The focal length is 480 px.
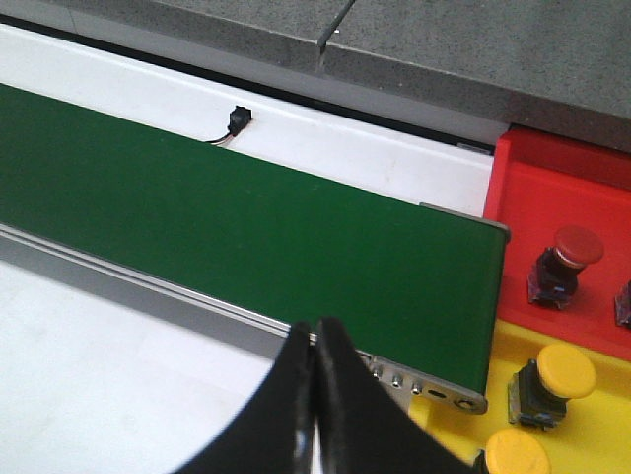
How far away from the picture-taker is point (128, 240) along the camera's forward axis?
1.290 feet

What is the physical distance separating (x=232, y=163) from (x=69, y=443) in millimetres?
258

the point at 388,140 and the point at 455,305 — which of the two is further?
the point at 388,140

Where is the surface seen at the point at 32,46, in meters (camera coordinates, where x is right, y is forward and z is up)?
(-0.385, 0.673, 0.245)

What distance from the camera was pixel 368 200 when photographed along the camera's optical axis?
0.428 metres

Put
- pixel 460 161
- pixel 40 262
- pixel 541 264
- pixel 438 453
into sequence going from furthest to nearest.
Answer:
pixel 460 161 → pixel 40 262 → pixel 541 264 → pixel 438 453

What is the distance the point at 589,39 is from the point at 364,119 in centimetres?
27.1

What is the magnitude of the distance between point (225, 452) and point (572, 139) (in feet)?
1.826

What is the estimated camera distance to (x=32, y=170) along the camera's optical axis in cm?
43.8

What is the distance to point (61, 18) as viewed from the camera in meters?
0.671

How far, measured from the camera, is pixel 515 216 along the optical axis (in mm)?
513

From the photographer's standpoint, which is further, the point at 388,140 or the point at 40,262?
the point at 388,140

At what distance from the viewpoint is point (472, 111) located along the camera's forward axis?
532mm

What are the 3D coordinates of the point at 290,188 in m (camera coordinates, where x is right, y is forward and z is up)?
(-0.020, 0.435, 0.034)

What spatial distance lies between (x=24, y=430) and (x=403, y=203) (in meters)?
0.347

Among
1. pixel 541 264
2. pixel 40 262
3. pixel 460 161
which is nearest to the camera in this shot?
pixel 541 264

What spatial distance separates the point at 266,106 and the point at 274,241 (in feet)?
0.893

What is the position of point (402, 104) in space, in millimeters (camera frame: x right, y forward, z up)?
(106, 570, 142)

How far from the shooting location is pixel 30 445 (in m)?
0.358

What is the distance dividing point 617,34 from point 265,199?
0.474m

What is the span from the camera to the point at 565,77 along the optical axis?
514mm

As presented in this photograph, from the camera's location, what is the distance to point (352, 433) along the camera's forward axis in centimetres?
7.1

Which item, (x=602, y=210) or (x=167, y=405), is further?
(x=602, y=210)
